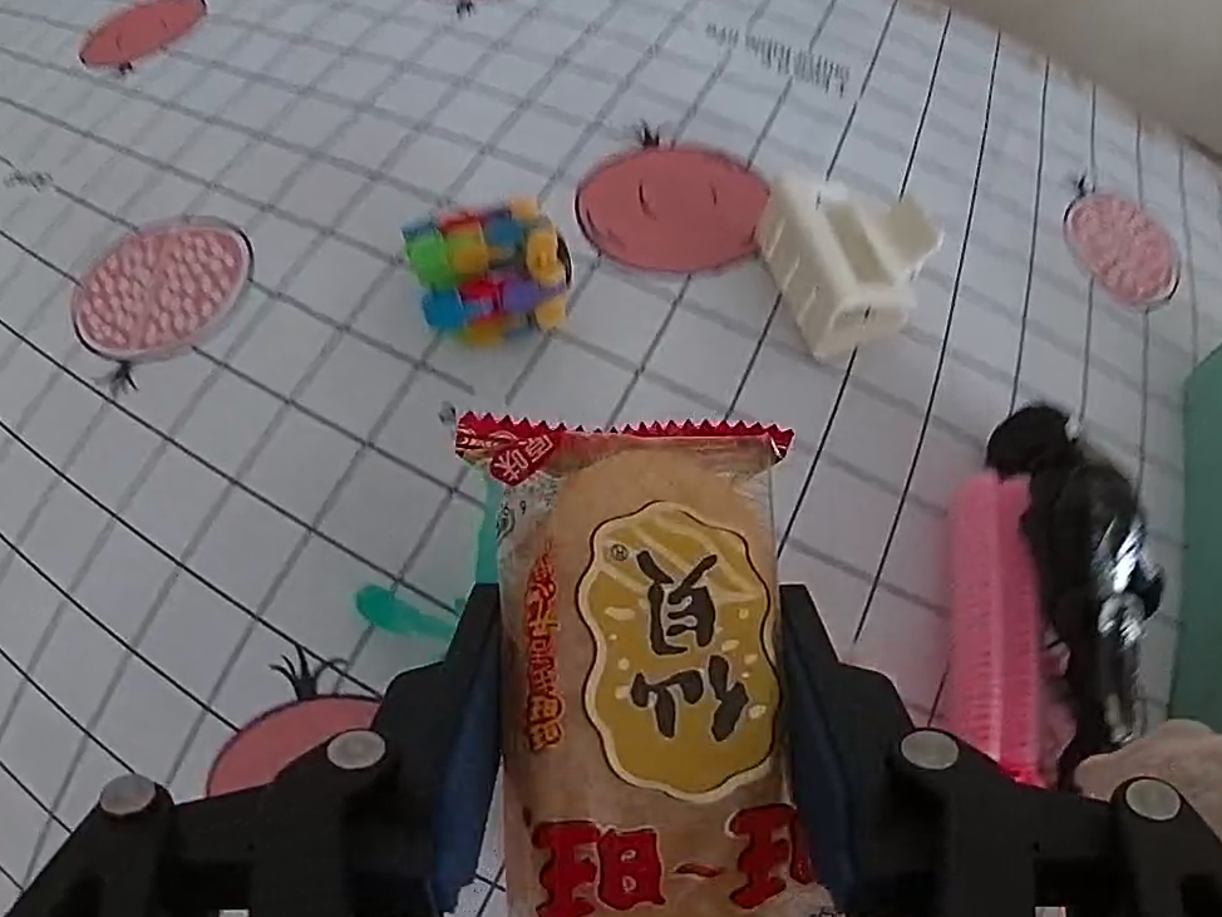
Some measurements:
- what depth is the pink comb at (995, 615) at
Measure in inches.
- 7.1 in
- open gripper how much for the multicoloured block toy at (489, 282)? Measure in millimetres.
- 43 mm
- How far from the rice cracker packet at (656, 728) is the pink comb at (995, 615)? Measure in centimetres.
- 12.8 cm
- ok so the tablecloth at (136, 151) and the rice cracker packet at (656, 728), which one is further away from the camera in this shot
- the tablecloth
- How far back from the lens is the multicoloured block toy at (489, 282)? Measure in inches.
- 7.9 in
